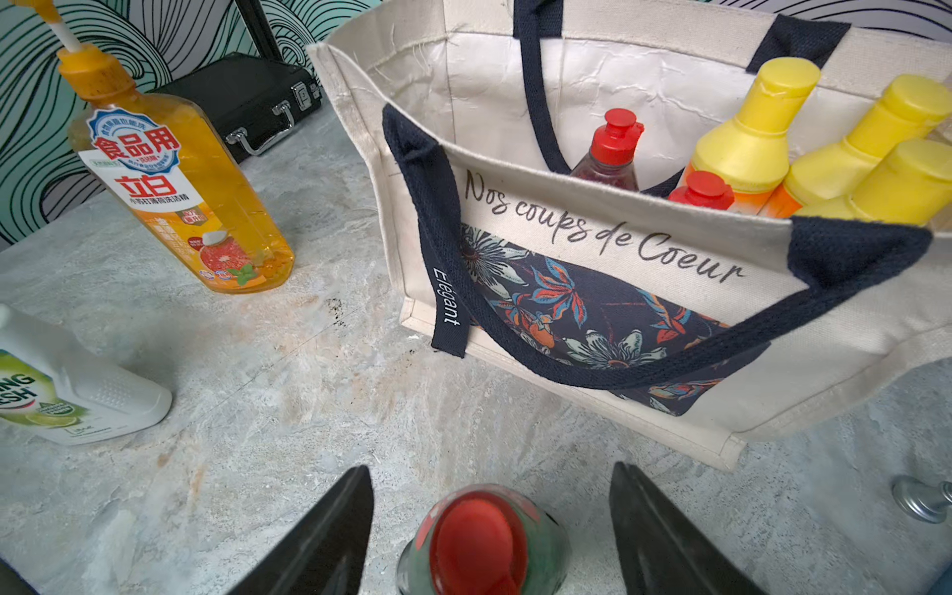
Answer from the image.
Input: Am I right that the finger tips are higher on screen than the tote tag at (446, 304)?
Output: No.
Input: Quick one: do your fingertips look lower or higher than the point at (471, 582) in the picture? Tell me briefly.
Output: In the picture, the fingertips appear higher than the point at (471, 582).
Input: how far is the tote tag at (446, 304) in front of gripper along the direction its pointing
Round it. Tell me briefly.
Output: 21 cm.
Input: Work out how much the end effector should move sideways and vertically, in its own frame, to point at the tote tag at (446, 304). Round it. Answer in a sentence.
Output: Move the gripper 4 cm to the left and 6 cm down.
